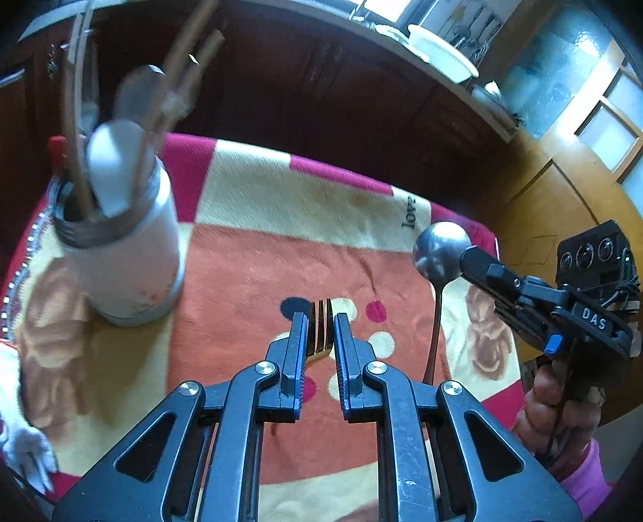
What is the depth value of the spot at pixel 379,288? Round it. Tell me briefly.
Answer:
Roughly 31 cm.
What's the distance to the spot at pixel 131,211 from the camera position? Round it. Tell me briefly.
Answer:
About 10 cm.
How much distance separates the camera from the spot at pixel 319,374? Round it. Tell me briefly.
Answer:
Around 22 cm.
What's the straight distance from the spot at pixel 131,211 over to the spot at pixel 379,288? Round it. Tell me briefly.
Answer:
It comes to 28 cm.
